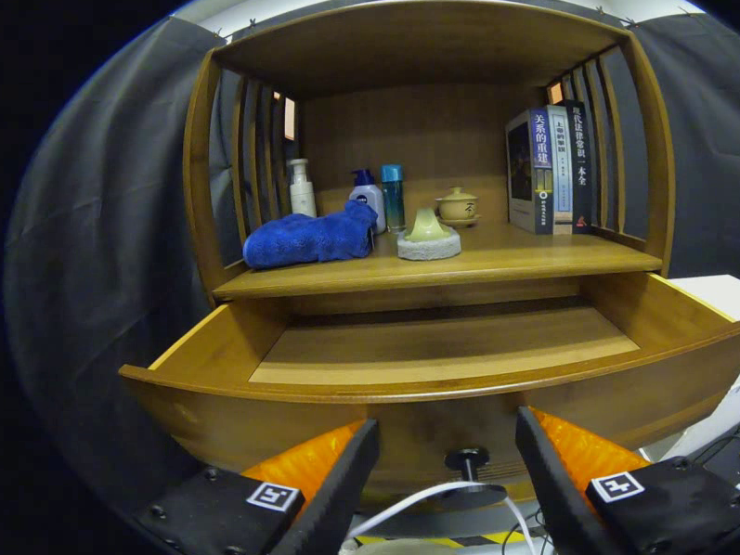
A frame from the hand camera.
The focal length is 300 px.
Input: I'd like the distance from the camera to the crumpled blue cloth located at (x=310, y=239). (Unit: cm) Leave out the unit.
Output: 38.1
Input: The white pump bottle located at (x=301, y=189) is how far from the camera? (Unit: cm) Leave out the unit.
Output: 56.3
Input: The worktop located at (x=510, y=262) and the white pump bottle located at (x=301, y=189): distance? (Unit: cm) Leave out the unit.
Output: 42.7
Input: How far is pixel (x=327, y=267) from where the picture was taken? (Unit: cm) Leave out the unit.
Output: 37.8
